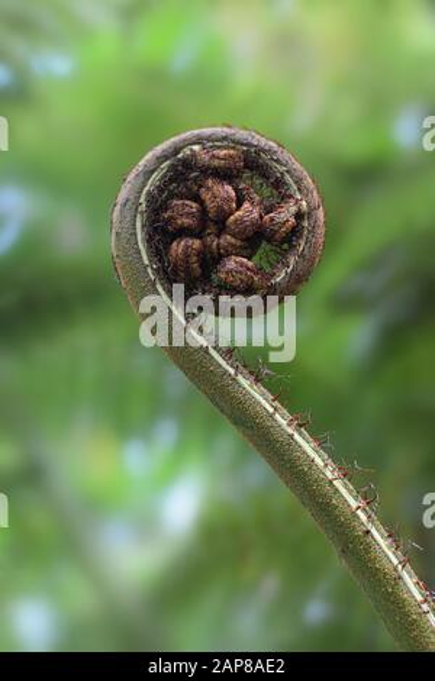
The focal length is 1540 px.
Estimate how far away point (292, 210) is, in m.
0.427
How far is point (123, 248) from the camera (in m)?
0.414
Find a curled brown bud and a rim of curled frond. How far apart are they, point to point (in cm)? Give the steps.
Curled brown bud: pixel (239, 274), depth ≈ 42.6 cm
Rim of curled frond: pixel (264, 158), depth ≈ 43.0 cm
Offset across the image ≈ 3.3 cm
Depth offset = 43.0 - 42.6 = 0.4 cm
Total distance = √(offset across the image² + depth offset²) = √(3.3² + 0.4²) = 3.3 cm
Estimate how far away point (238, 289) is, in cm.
42.7
